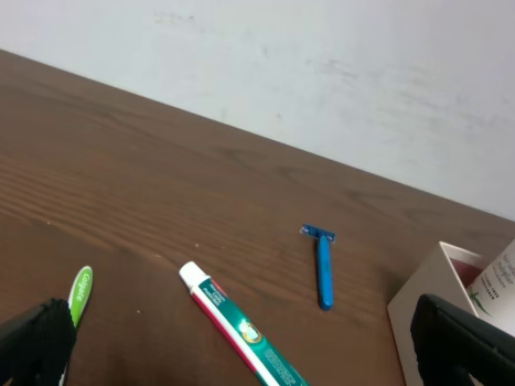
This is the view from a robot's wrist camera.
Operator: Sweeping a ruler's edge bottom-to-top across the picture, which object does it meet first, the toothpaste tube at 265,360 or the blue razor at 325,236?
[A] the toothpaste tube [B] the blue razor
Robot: A
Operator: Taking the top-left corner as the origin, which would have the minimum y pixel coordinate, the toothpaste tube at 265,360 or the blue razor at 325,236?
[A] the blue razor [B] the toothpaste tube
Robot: A
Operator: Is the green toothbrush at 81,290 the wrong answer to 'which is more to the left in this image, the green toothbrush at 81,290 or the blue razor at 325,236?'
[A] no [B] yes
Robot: A
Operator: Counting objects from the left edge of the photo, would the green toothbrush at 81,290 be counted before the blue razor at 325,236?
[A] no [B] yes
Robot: B
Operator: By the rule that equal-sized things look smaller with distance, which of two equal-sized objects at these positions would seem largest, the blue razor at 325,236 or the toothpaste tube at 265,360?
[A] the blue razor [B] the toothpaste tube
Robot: B
